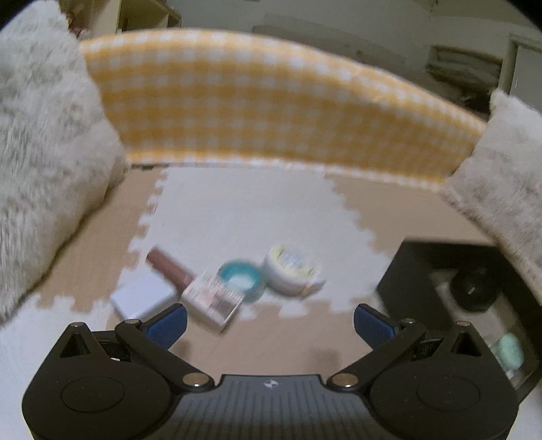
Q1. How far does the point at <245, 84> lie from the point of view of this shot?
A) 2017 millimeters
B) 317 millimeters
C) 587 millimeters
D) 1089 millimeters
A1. B)

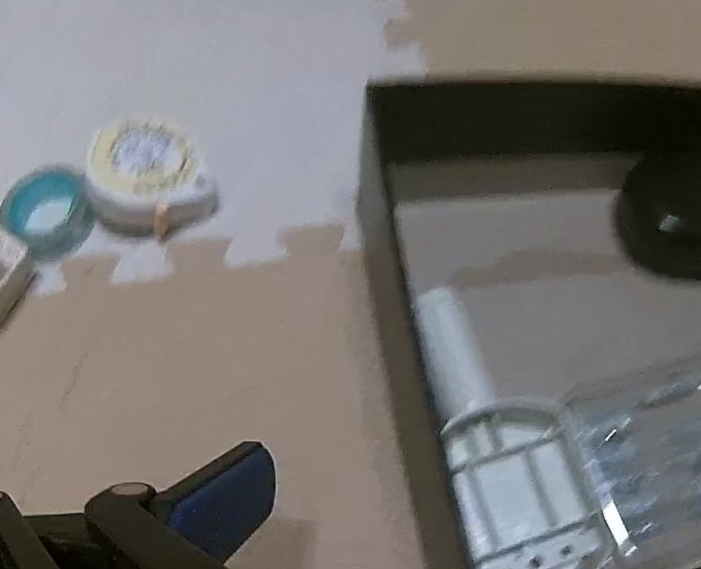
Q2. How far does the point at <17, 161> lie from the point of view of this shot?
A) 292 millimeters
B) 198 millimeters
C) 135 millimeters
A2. A)

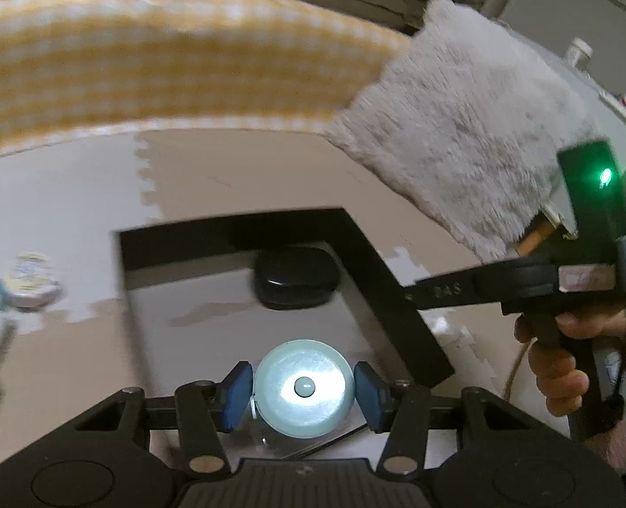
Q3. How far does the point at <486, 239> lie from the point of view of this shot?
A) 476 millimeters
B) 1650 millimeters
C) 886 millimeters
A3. A)

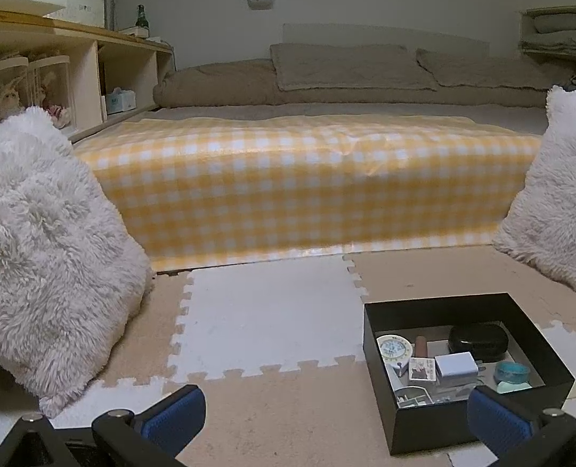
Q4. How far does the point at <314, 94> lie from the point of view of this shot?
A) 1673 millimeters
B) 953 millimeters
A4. A)

